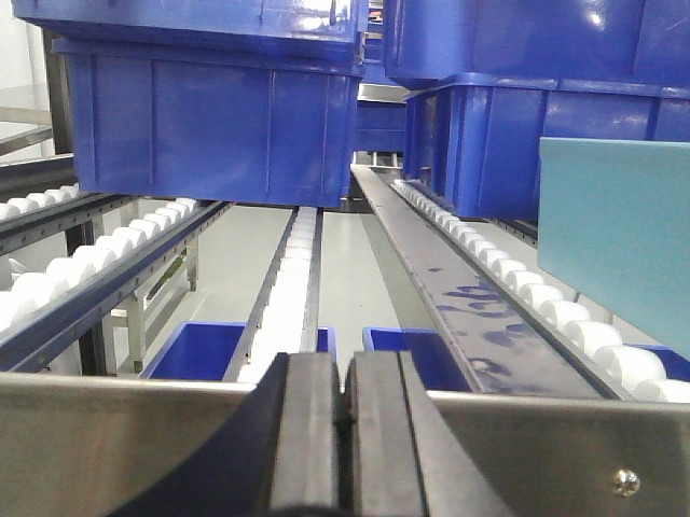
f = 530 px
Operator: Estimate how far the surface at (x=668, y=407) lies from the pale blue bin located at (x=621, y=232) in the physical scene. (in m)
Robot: Just about 0.19 m.
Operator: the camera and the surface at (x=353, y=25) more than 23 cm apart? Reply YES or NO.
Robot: YES
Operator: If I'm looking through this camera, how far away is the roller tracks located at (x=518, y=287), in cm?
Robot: About 39 cm from the camera.
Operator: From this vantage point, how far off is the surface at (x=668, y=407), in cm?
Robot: Close to 16 cm.
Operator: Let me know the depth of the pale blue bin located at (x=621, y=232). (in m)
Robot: 0.32 m from the camera.
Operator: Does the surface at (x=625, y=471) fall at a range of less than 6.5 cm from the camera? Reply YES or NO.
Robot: NO
